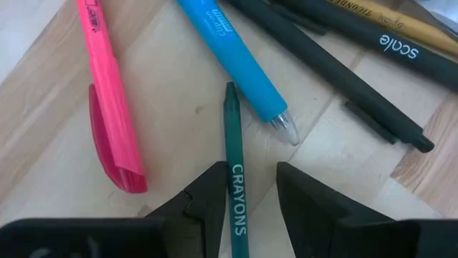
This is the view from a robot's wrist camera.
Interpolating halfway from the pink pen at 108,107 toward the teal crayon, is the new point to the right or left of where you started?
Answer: Right
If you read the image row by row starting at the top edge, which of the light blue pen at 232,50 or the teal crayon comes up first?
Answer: The light blue pen
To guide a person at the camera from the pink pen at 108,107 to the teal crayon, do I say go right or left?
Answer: Right
